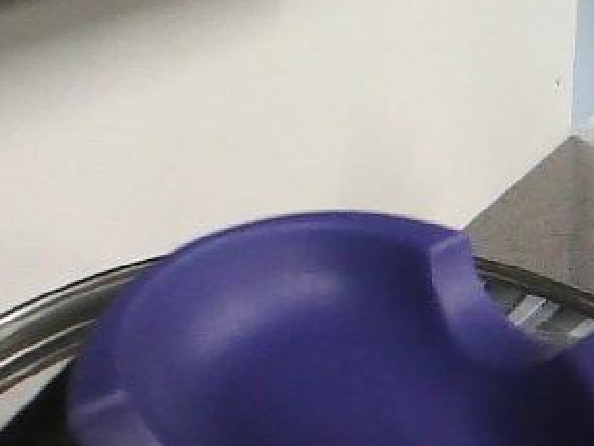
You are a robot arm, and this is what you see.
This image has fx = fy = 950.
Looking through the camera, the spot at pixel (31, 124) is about 15.7in away.
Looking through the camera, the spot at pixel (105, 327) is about 4.3in away.
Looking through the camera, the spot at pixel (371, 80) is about 23.2in away.
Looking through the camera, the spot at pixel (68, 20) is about 15.8in away.
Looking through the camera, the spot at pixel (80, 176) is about 16.7in away.
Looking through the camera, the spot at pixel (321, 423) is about 4.4in away.
